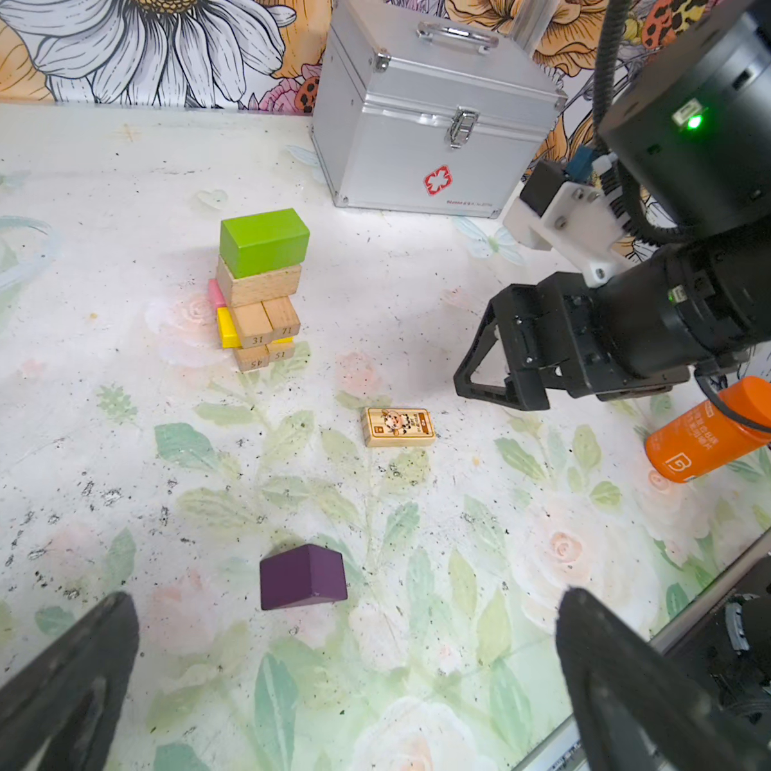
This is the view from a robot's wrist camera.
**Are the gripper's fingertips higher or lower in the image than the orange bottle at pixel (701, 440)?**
lower

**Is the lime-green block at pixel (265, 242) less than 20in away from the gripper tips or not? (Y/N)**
Y

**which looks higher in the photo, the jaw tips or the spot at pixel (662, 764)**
the jaw tips

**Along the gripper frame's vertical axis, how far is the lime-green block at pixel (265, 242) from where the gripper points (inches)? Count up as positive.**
0.9

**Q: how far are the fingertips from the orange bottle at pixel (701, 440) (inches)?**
17.5

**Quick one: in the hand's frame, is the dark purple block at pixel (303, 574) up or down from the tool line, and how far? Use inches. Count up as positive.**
-5.5

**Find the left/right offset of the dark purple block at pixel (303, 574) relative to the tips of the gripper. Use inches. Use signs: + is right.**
-1.1

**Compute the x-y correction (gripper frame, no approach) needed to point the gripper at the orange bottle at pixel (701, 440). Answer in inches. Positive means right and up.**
(12.9, -5.7)

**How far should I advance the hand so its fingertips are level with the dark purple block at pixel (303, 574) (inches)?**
5.1

